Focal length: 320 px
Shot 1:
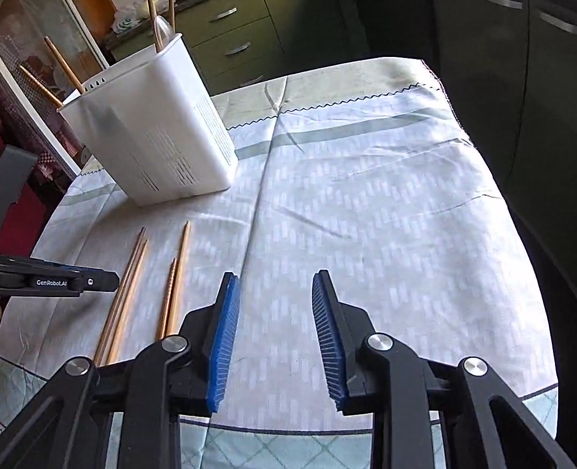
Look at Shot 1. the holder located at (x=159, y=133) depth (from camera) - 26.2 cm
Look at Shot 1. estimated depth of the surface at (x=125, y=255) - 31.3 cm
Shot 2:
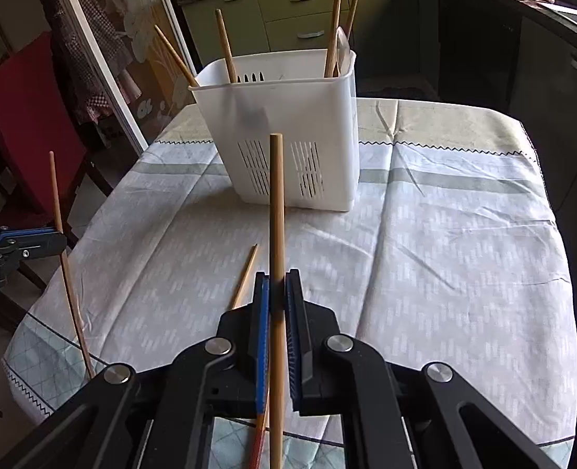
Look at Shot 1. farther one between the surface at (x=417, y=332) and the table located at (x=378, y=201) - the table located at (x=378, y=201)
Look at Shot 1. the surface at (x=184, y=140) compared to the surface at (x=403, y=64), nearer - the surface at (x=184, y=140)
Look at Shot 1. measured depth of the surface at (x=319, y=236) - 25.5 cm
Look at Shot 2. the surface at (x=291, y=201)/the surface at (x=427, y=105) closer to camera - the surface at (x=291, y=201)
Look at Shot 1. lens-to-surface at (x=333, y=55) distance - 166.3 cm
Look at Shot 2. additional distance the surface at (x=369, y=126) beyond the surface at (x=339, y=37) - 19.3 cm
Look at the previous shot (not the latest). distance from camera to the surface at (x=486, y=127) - 83.8 cm
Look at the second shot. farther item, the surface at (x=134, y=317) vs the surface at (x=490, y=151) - the surface at (x=490, y=151)
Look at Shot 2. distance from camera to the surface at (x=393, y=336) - 24.7 cm
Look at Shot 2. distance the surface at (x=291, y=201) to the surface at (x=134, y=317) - 20.7 cm
